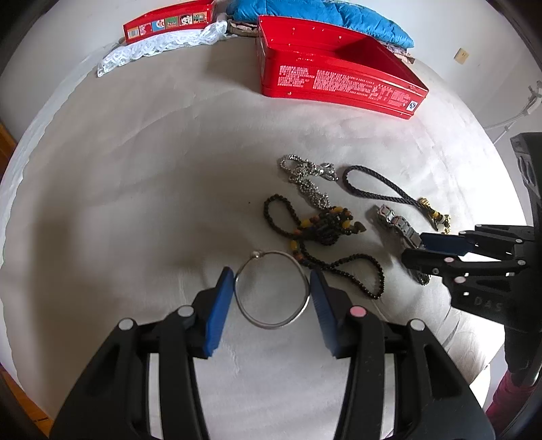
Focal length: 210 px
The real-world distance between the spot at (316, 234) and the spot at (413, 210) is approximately 12.3 centimetres.
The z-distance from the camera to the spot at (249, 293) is 14.2 centimetres.
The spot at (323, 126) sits 21.3 centimetres from the camera.
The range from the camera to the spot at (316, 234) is 15.9 centimetres.
